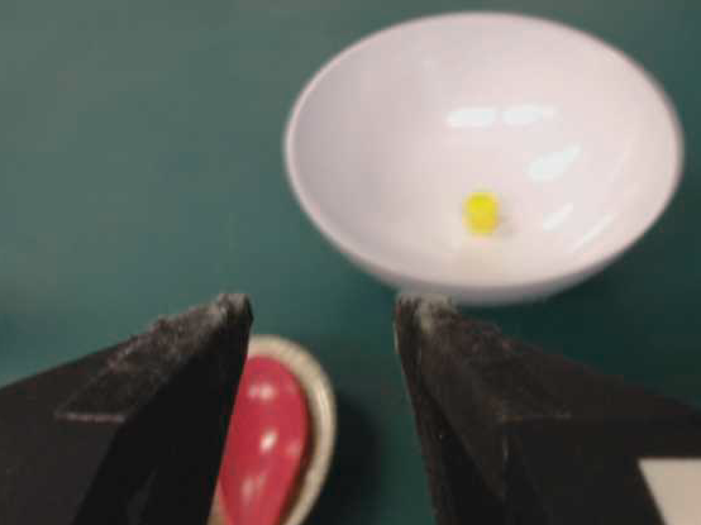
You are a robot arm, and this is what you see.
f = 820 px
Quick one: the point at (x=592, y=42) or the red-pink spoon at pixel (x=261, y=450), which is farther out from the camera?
The point at (x=592, y=42).
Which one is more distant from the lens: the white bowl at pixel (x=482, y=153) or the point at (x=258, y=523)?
The white bowl at pixel (x=482, y=153).
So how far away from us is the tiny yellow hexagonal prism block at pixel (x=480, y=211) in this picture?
36.0 cm.
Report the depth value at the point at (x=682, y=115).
42.3 cm.
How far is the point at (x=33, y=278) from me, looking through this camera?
38.6 cm.
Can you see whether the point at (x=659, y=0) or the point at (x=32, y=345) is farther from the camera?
The point at (x=659, y=0).
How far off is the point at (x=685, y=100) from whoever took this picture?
43.0 cm.
